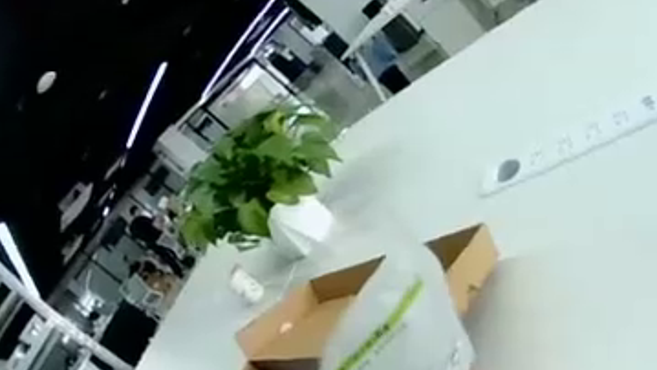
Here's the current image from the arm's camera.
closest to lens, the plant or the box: box
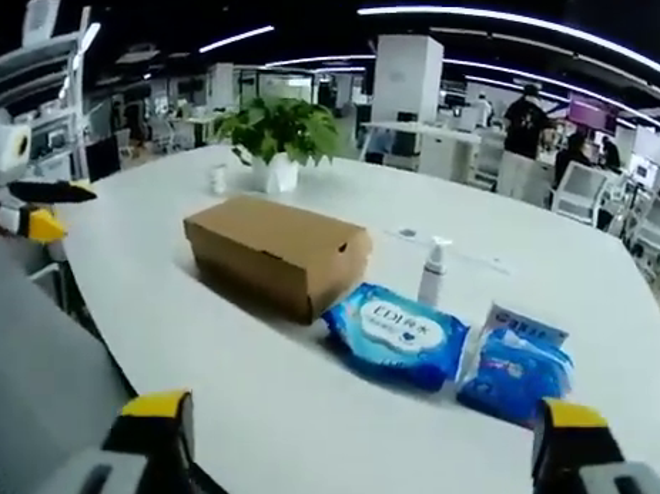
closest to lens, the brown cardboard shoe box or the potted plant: brown cardboard shoe box
